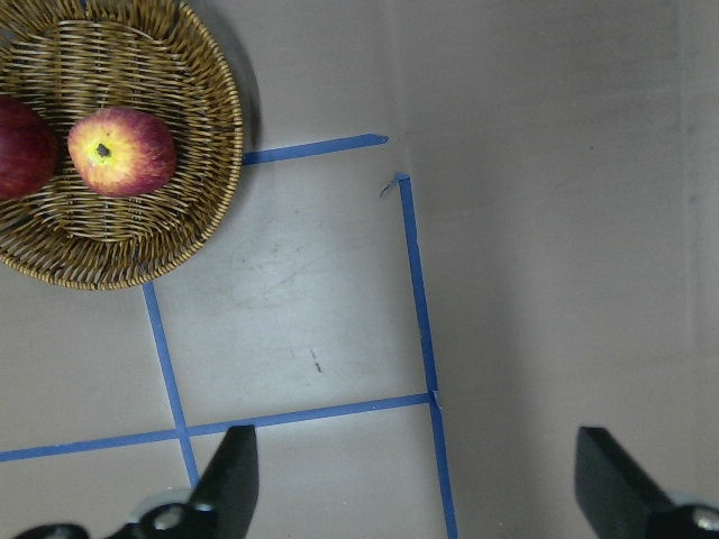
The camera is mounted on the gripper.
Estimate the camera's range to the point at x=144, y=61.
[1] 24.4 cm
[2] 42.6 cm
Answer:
2
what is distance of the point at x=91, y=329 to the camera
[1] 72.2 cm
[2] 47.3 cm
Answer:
2
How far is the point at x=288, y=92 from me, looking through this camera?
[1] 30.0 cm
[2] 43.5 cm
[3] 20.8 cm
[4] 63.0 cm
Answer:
2
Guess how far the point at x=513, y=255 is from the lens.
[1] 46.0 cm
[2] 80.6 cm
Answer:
1
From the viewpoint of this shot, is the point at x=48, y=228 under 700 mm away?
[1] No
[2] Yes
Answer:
2
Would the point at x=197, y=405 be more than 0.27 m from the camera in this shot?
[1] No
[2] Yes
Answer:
2
